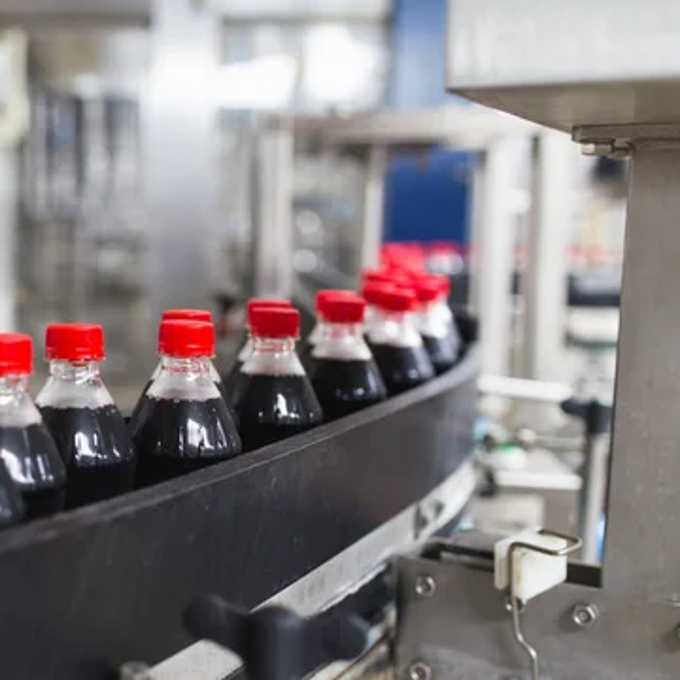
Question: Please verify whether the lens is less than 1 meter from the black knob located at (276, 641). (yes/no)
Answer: yes

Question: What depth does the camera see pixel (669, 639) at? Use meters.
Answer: about 0.811 meters

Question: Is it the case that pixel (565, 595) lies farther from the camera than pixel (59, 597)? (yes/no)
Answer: yes

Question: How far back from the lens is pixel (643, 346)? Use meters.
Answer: about 0.805 meters

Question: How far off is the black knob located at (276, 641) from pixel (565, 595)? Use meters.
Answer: about 0.279 meters

